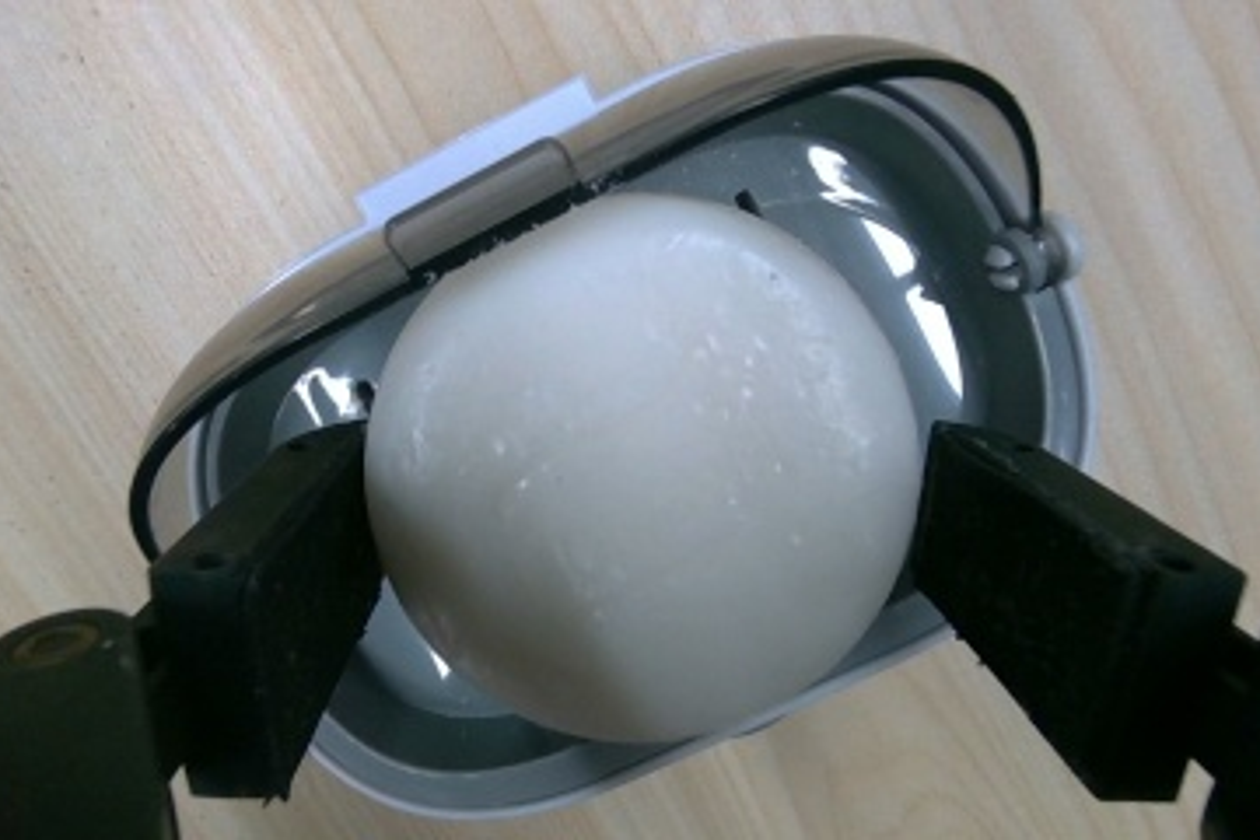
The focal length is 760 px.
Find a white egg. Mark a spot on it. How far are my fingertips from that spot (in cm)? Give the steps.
Where the fingertips would meet: at (643, 463), depth ≈ 11.2 cm
White egg: at (638, 404), depth ≈ 7.4 cm
Forward = object depth − fingertip depth = 7.4 − 11.2 = -3.8 cm
Right of the fingertips ≈ -0.3 cm
Down from the fingertips ≈ -0.8 cm
Straight-line distance = √(forward² + right² + down²) = √((-3.8)² + (-0.3)² + (-0.8)²) = 3.9 cm
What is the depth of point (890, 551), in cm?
8.0
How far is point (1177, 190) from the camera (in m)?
0.146
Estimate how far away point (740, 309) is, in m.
0.075
